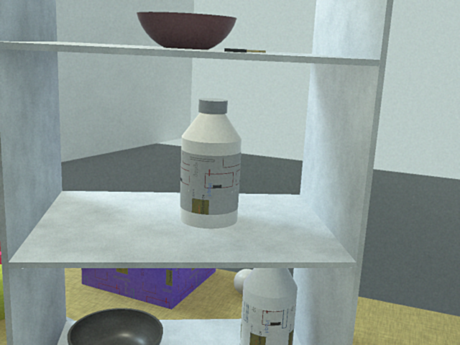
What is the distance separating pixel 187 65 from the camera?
575.0 cm

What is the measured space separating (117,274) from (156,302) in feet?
0.240

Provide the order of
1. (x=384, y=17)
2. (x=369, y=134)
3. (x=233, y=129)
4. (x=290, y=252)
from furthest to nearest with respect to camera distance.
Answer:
1. (x=233, y=129)
2. (x=290, y=252)
3. (x=369, y=134)
4. (x=384, y=17)

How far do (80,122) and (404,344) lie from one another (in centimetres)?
428.1

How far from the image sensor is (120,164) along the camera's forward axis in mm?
4517

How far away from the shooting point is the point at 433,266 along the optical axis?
8.744ft

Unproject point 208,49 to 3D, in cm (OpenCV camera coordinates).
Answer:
(-2.1, -12.0, 49.8)

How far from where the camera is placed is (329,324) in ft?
1.747

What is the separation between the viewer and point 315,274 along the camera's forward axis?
58.8cm

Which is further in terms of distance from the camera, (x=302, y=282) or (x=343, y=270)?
(x=302, y=282)

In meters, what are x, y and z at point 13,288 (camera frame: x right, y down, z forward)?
(-0.187, 0.100, 0.440)

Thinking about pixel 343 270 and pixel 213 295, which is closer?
pixel 343 270

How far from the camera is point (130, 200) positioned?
60.4cm

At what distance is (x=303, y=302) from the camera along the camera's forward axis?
0.636 metres

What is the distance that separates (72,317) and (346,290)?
39.3 centimetres

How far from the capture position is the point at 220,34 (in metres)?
0.480

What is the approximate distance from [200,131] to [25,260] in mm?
201
